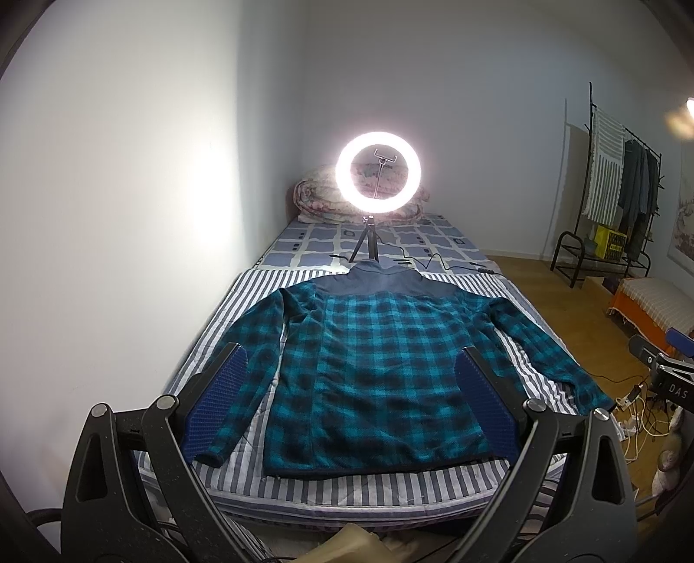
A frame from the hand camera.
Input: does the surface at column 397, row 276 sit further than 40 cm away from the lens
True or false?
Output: true
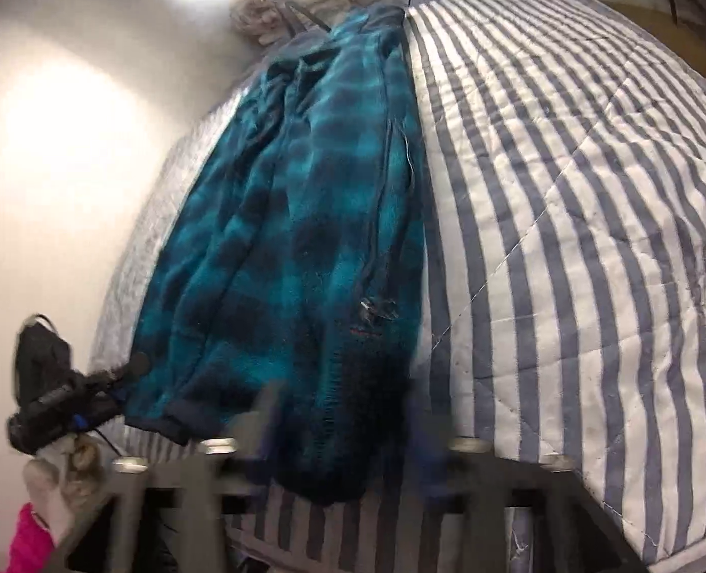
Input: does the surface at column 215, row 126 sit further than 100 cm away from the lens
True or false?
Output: false
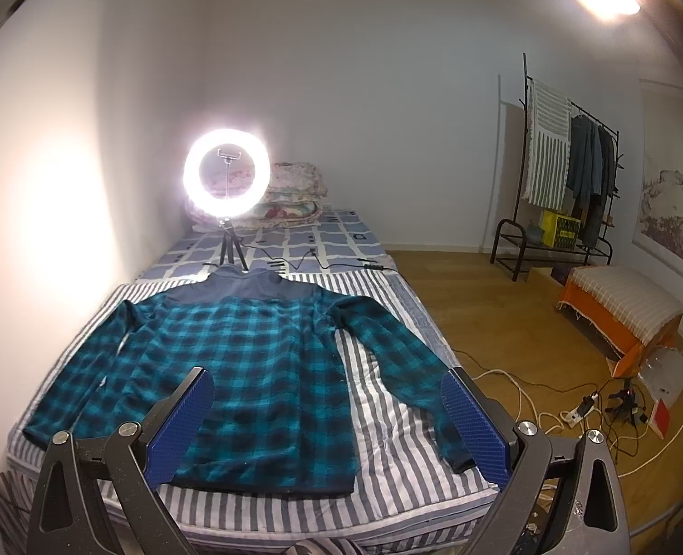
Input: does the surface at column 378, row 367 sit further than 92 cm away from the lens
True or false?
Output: false
